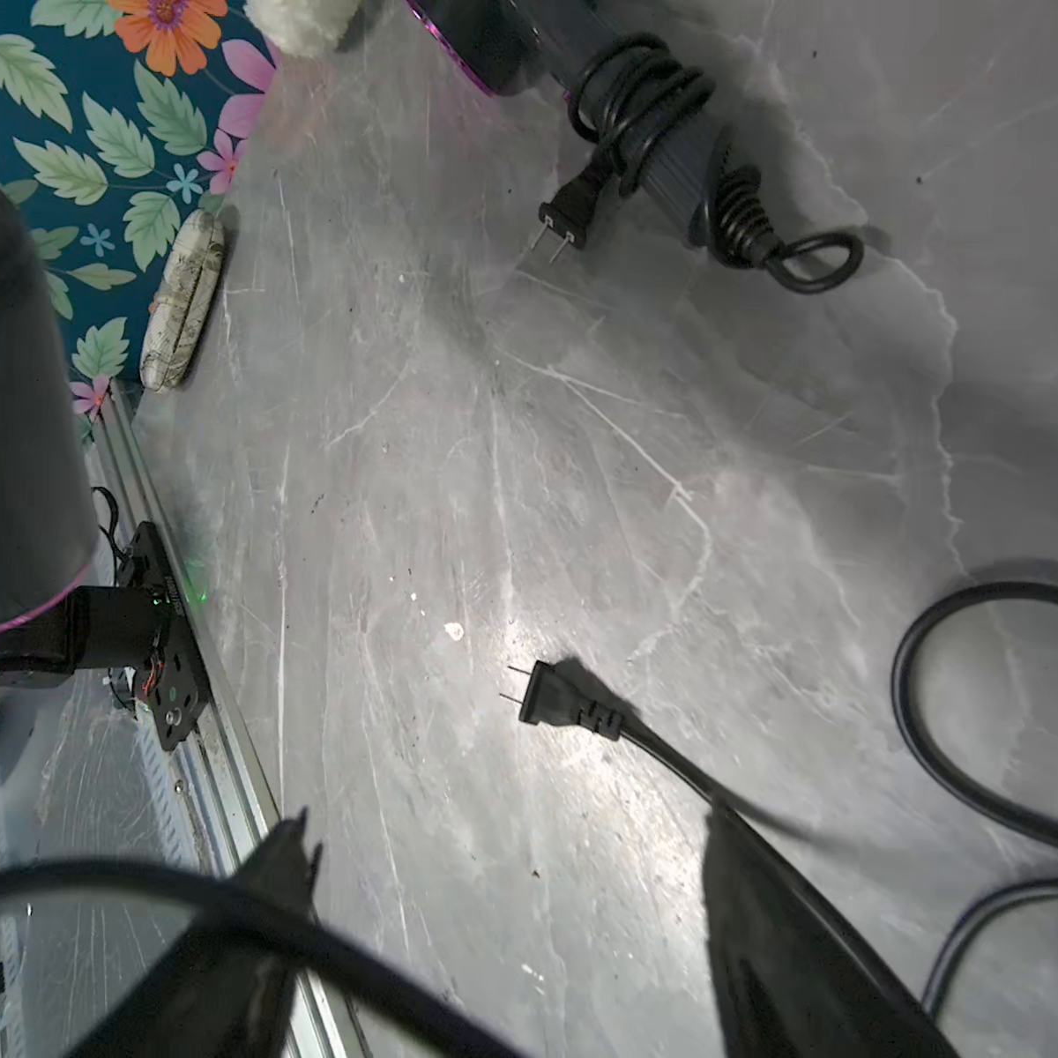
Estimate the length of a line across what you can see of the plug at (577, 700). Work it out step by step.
Physical size ≈ 4.5 cm
Endpoints: (526, 690), (620, 710)
Apparent size = sqrt((620 - 526)^2 + (710 - 690)^2) = 96 px
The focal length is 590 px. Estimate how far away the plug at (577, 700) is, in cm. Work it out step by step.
Depth = focal length * physical size / apparent size = 590 * 4.5 / 96 = 27.7 cm
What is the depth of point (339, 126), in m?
0.46
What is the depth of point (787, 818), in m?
0.21
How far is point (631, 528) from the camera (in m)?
0.27
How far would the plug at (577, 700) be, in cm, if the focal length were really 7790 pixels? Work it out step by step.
Depth = focal length * physical size / apparent size = 7790 * 4.5 / 96 = 365.2 cm
